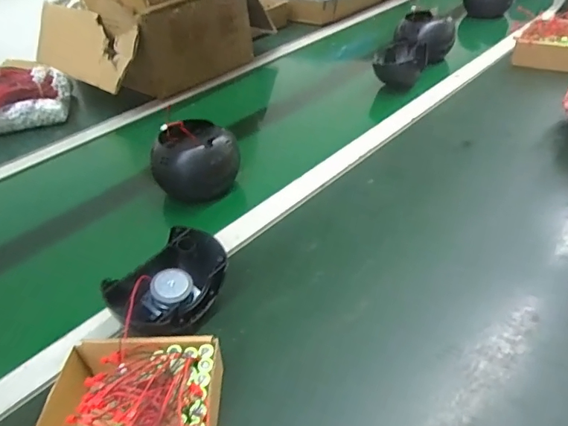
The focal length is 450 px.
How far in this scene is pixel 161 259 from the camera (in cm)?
47.9

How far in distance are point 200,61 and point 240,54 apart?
10.7 centimetres

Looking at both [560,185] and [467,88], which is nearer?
[560,185]

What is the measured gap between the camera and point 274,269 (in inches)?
21.55

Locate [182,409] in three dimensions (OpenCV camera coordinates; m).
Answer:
(-0.081, 0.157, 0.357)

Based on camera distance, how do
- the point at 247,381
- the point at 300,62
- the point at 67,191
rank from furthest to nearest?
1. the point at 300,62
2. the point at 67,191
3. the point at 247,381

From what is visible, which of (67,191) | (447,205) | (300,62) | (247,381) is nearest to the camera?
(247,381)

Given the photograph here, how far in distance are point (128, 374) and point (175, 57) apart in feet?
2.618

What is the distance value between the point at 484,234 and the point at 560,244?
0.094 metres

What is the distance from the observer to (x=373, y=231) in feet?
1.998

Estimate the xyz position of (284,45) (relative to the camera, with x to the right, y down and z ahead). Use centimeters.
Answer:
(-0.1, -47.0, 126.4)

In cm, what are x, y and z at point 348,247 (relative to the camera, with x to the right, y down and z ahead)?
(8.2, 4.4, 58.1)

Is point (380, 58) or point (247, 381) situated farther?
point (380, 58)

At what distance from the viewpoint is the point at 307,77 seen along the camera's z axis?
131.9 cm

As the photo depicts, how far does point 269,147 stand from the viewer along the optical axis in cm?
97.9

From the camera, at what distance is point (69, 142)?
2.810ft

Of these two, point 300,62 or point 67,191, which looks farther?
point 300,62

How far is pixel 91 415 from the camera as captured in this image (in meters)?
0.340

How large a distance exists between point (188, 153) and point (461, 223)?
398 mm

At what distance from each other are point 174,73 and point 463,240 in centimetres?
72.7

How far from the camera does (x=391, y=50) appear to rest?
0.973 metres

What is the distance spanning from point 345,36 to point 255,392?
1.173 metres

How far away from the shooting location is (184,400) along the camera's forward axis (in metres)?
0.366
